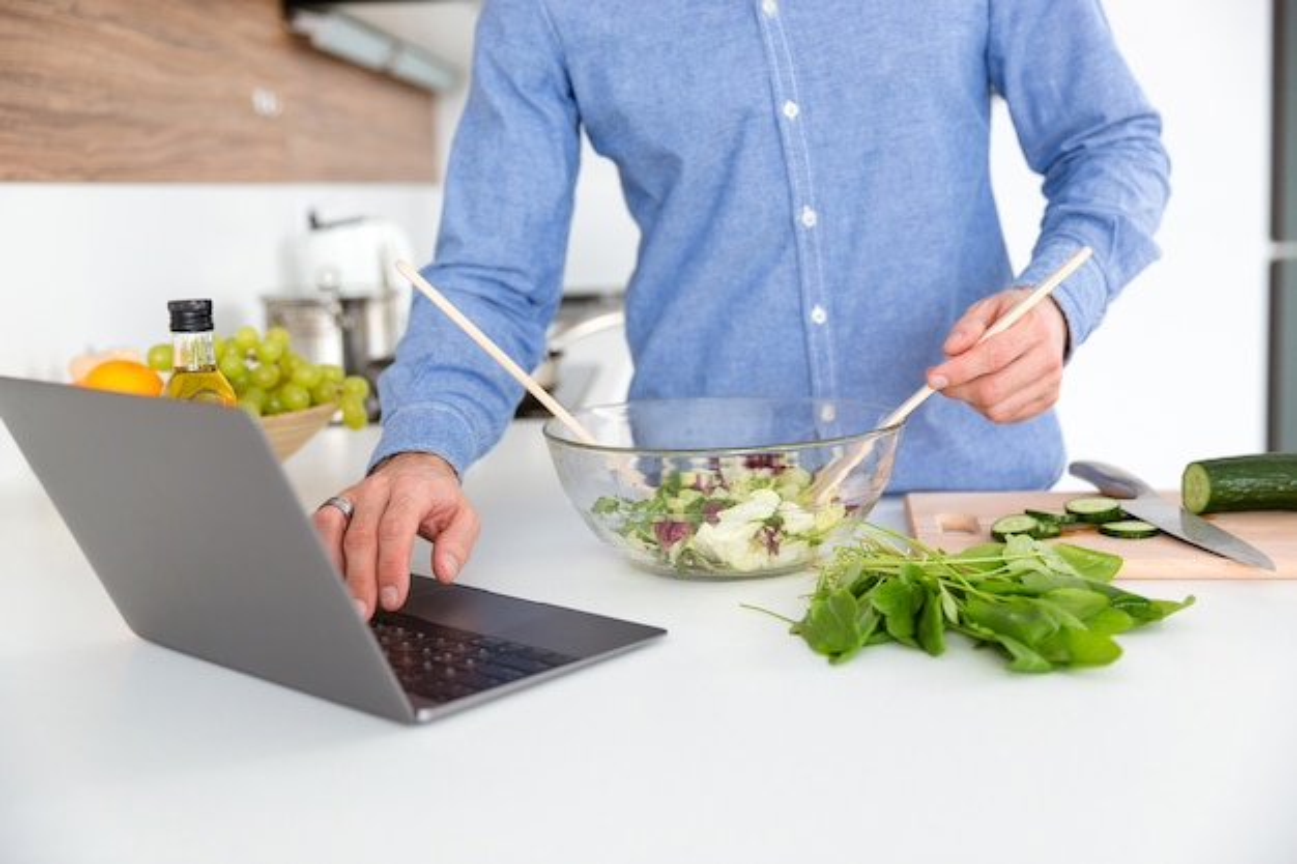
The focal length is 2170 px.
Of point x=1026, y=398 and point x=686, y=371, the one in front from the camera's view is point x=1026, y=398.
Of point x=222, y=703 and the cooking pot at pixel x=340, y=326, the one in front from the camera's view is point x=222, y=703.
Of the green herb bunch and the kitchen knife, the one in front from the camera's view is the green herb bunch.
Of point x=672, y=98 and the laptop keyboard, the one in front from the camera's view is the laptop keyboard.
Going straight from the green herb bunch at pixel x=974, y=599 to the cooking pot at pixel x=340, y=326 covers 1.60m.
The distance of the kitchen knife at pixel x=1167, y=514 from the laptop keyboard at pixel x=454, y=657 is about 0.60m.
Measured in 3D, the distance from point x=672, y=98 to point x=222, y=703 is 0.83m.
